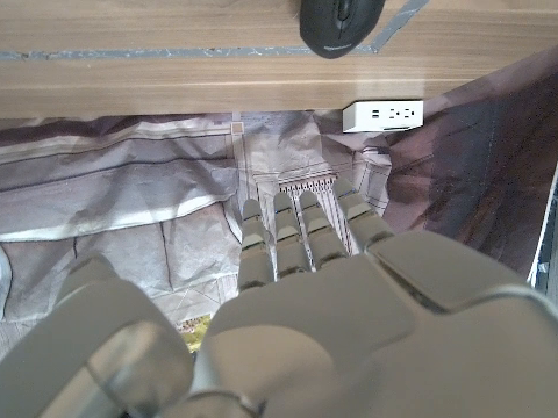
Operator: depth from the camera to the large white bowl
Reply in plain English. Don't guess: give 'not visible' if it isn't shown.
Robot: not visible
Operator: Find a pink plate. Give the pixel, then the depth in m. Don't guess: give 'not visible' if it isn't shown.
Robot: not visible
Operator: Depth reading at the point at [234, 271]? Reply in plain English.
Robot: In this image, the depth of the point at [234, 271] is roughly 0.593 metres.
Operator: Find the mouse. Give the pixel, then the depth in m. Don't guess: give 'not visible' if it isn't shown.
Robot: [342, 24], 0.189 metres
